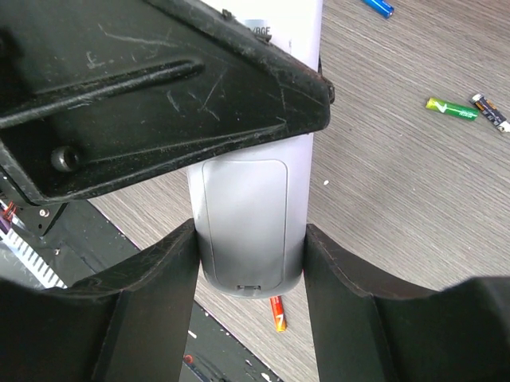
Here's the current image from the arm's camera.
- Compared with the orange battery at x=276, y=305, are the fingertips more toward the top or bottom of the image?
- top
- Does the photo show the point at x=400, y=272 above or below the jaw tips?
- below
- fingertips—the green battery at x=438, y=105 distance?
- 234 mm
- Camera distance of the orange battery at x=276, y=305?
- 315 mm
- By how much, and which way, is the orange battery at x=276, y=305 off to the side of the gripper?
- right: 24 mm
